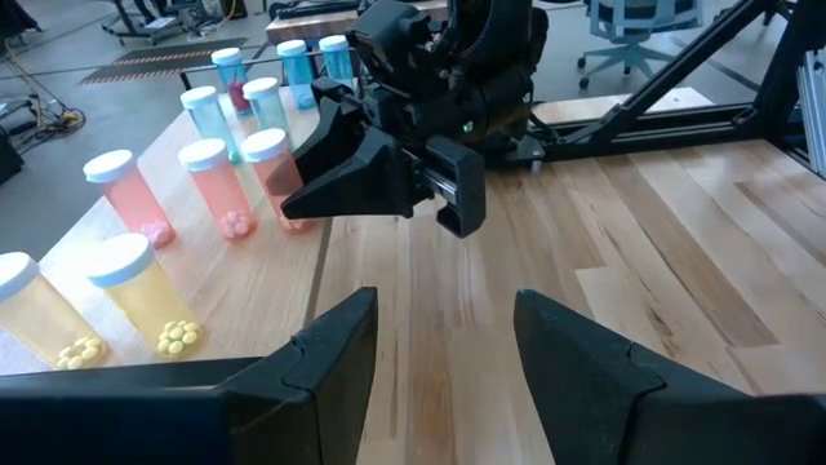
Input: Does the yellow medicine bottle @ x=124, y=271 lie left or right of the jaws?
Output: left
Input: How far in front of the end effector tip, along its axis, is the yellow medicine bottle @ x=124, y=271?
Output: 5.7 centimetres
